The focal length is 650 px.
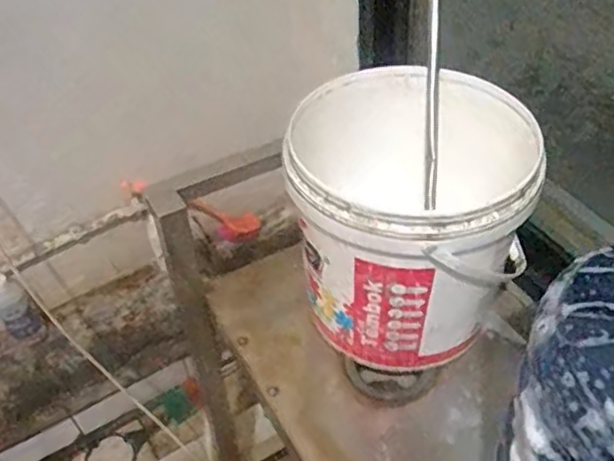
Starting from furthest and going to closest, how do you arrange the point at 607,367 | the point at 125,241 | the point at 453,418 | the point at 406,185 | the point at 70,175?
the point at 125,241, the point at 70,175, the point at 406,185, the point at 453,418, the point at 607,367

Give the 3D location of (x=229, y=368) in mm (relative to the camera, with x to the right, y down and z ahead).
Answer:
(-199, 355, 1666)

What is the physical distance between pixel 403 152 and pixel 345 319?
245mm

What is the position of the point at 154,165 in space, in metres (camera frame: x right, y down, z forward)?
(-0.305, -0.130, 1.295)

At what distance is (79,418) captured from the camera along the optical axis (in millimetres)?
1506

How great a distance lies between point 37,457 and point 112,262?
20.55 inches

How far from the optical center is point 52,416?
1451mm

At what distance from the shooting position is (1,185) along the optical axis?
112.8 centimetres

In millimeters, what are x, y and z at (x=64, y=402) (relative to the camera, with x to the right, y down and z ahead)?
(-543, 386, 1447)

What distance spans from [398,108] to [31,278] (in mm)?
799

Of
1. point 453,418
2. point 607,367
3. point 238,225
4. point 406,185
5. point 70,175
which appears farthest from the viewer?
point 238,225

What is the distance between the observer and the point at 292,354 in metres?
0.916

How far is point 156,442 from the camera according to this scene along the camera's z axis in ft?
5.302

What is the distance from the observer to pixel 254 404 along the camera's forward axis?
1.611 metres

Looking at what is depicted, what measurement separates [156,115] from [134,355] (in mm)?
566

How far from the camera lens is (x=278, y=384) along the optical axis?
0.879 metres

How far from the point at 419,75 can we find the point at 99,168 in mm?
647

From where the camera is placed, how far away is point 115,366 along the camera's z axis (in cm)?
147.5

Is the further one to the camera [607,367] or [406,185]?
[406,185]

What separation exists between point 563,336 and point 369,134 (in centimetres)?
45.5

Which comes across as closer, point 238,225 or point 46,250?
point 46,250

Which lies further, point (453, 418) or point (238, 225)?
point (238, 225)

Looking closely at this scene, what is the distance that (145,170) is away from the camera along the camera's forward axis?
50.38 inches
